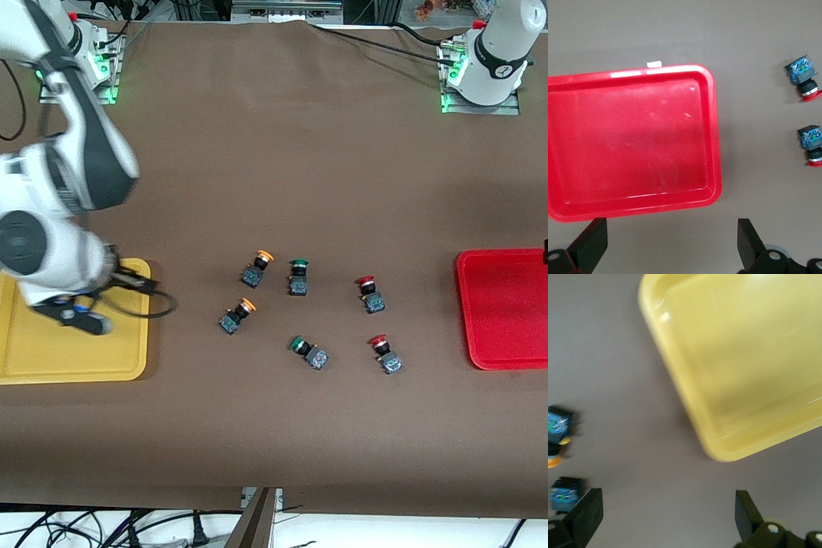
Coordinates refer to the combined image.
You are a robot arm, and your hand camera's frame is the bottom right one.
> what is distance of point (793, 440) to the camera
0.351 meters
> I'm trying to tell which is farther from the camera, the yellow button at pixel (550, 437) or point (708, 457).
point (708, 457)
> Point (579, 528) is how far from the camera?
0.117 meters
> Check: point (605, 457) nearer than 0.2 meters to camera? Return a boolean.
false
